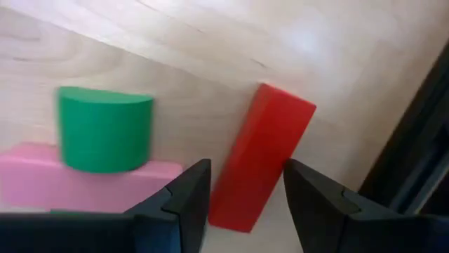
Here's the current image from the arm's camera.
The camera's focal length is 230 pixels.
I'm the arm. In my wrist camera, how far is the green half-cylinder above or below where I'm pointing? Answer: 2.1 cm up relative to the gripper axis.
I'm the arm. In my wrist camera, how far is the red bar @ (261, 154) above or below where I'm pointing? Answer: 0.4 cm up relative to the gripper axis.
I'm the arm. In my wrist camera, how far is the pink bar @ (77, 184) above or below where I'm pointing? Answer: 0.6 cm down relative to the gripper axis.
